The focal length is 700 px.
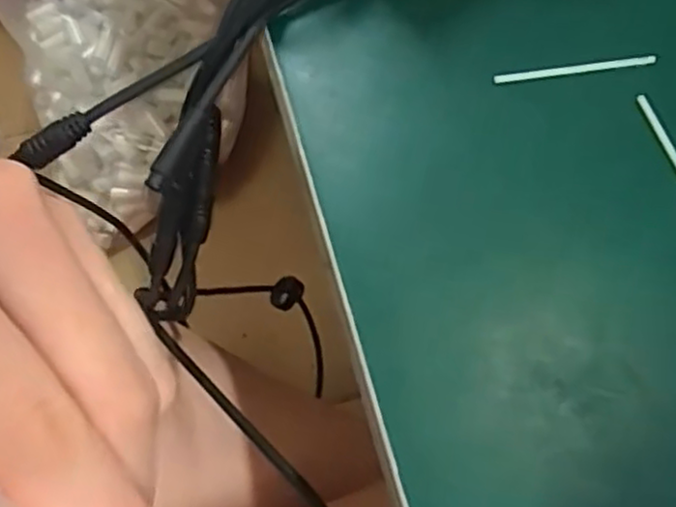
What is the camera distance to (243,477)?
36.6 cm

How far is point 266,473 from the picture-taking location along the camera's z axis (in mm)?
366

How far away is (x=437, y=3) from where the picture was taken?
0.261 meters

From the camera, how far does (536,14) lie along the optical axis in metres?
0.259

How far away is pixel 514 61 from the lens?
24.2 cm

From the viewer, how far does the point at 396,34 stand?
0.254 meters

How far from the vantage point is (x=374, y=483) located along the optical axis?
376 millimetres

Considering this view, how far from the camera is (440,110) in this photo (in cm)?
26.3
